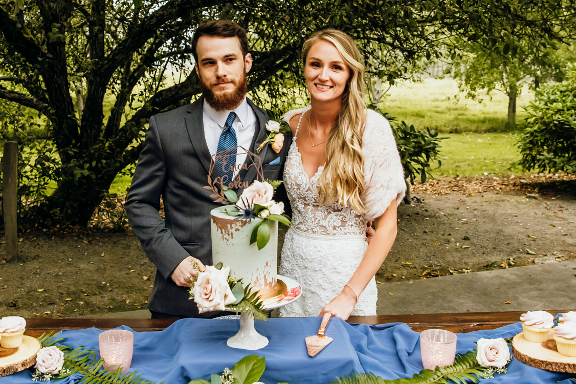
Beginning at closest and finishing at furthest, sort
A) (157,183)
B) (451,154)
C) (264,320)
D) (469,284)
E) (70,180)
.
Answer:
(264,320) < (157,183) < (469,284) < (70,180) < (451,154)

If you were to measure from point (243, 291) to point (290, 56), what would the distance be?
4.76 metres

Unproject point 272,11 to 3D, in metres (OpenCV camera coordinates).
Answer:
(-0.14, -1.64, 5.74)

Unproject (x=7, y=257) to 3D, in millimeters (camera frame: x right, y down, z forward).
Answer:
(-2892, 680, 6465)

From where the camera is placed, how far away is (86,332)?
2655 mm

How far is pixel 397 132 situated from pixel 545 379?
6764 mm

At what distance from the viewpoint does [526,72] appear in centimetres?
1759

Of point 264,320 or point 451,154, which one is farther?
point 451,154

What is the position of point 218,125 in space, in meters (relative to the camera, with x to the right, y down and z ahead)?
(-0.31, -0.29, 2.83)

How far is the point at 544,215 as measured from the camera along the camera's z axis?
890 cm

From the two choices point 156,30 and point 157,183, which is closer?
point 157,183

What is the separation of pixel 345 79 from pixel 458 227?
5.90m

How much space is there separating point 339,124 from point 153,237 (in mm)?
957

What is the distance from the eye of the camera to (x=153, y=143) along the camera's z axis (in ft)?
9.13

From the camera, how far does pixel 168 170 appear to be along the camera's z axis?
2.81 meters

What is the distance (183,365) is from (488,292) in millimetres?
4104

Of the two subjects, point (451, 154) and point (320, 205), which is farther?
point (451, 154)

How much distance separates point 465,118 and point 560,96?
538 inches

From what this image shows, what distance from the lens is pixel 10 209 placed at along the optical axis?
20.9 ft

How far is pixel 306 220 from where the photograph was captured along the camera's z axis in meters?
3.11

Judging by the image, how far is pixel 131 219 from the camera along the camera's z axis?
2.70 meters

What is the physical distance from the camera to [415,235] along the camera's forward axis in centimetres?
795

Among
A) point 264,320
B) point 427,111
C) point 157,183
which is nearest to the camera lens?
point 264,320
